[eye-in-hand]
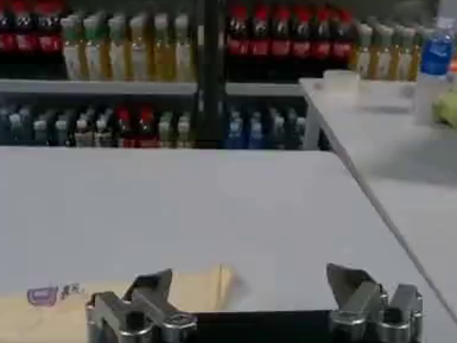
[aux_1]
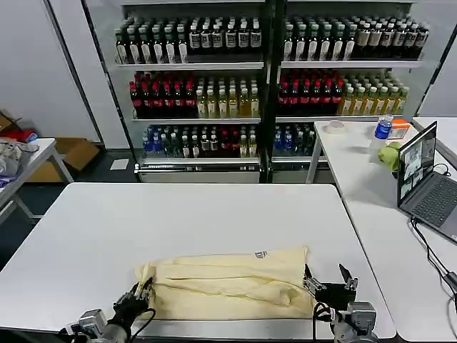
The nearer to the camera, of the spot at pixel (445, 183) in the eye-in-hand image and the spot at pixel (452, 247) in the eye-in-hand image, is the spot at pixel (452, 247) in the eye-in-hand image.
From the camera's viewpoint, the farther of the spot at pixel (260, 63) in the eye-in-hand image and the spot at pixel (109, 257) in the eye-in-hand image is the spot at pixel (260, 63) in the eye-in-hand image.
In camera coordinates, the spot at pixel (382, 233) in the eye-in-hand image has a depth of 0.45m.
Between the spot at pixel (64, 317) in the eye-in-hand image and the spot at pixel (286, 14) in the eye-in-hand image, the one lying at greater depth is the spot at pixel (286, 14) in the eye-in-hand image.
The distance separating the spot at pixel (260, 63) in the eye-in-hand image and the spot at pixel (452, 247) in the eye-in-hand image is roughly 1.06m.
